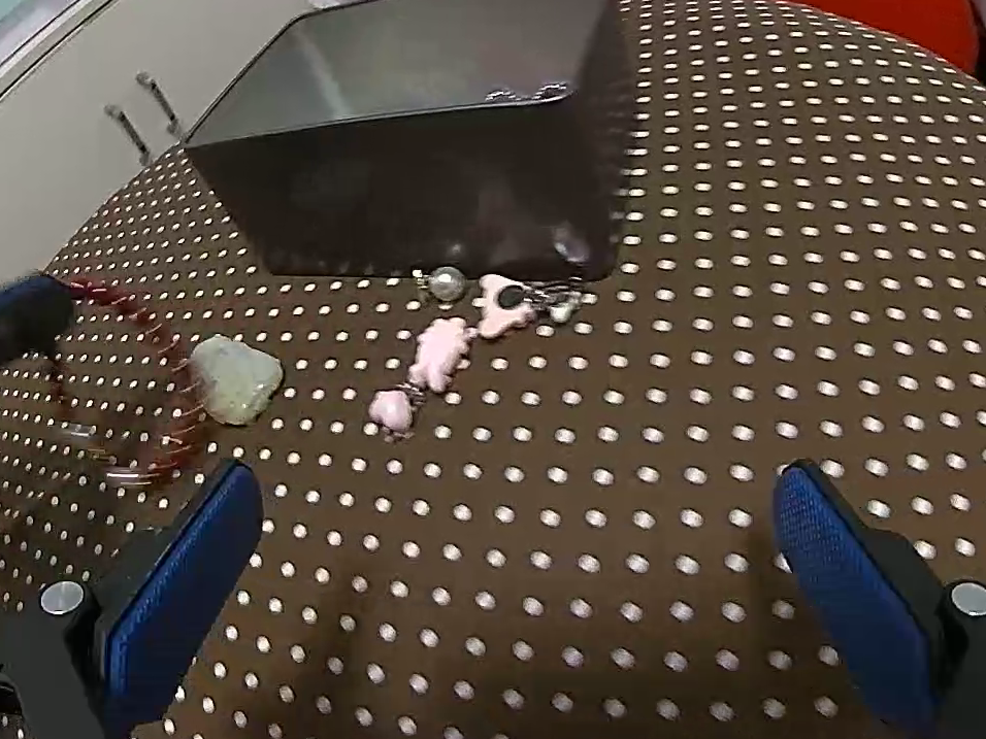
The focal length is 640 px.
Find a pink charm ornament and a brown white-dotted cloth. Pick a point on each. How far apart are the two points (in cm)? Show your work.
Pink charm ornament: at (445, 344), depth ≈ 19.0 cm
Brown white-dotted cloth: at (519, 683), depth ≈ 12.7 cm
Gap across the image ≈ 7.7 cm
Depth gap = 19.0 − 12.7 = 6.3 cm
Straight-line distance = √(gap across the image² + depth gap²) = √(7.7² + 6.3²) = 9.9 cm
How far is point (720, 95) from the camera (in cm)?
25.0
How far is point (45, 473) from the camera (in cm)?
20.2
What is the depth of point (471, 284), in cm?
21.3
